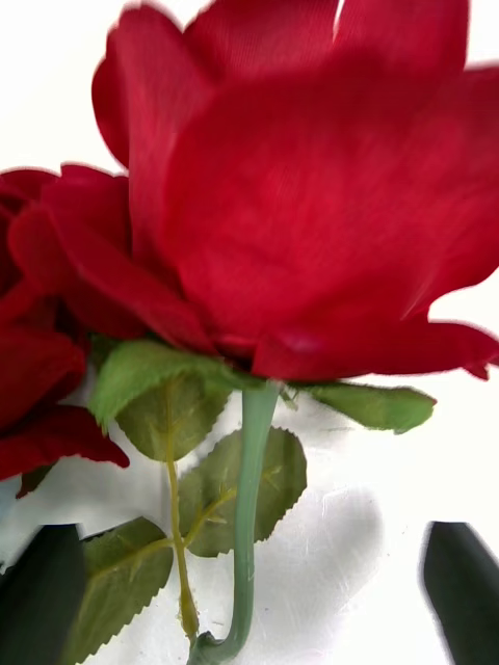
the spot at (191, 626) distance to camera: 13cm
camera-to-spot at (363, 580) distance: 13cm
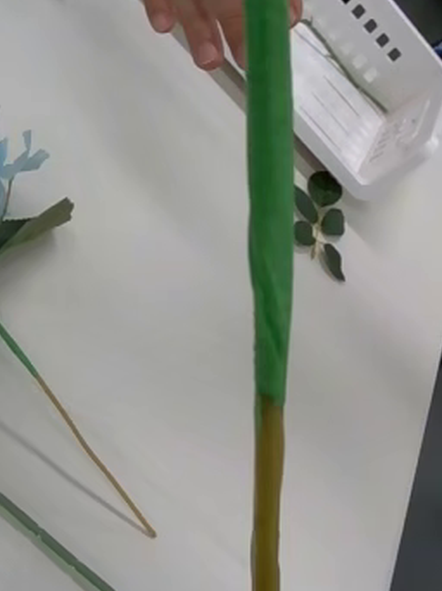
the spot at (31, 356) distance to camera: 45cm
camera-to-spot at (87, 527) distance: 42cm
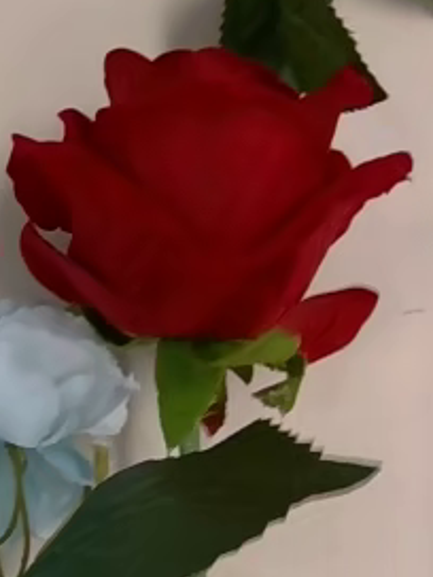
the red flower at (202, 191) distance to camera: 17cm
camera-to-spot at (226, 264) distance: 17cm
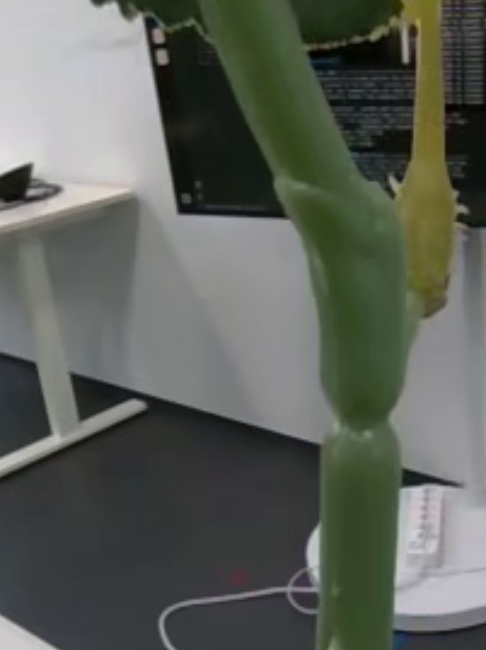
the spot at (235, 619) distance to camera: 203cm
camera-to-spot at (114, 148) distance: 285cm
